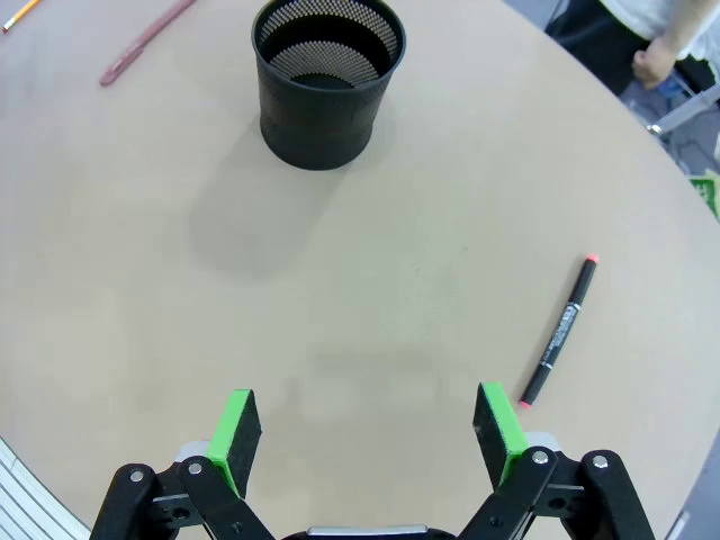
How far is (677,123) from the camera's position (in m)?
1.15

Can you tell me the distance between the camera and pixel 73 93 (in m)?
0.26

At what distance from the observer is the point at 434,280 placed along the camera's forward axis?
281 mm

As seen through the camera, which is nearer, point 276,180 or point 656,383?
point 276,180

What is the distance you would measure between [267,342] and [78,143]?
0.22 meters

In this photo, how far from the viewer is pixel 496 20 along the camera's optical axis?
13.03 inches

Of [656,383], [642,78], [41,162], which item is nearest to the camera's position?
[41,162]

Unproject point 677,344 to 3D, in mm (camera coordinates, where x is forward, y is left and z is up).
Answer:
(313, -313, -64)

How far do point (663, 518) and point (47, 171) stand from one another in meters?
0.65

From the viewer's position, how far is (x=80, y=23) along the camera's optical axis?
266 millimetres

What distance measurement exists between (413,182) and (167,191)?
6.94 inches

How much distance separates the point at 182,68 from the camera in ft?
0.90

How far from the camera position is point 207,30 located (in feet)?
0.93

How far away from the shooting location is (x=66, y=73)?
259 millimetres

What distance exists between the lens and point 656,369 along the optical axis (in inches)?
11.99

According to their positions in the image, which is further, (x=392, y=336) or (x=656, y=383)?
(x=656, y=383)

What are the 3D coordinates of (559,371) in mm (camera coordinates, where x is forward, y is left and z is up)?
(287, -155, -71)

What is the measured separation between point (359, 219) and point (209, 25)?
21.7cm

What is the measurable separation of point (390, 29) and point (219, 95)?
0.470 ft

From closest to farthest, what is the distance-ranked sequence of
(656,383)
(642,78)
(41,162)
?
(41,162), (656,383), (642,78)

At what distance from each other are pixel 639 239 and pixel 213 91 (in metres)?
0.39

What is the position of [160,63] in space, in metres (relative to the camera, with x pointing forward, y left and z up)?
(0.273, 0.163, 0.176)

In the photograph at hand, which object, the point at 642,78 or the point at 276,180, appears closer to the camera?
the point at 276,180
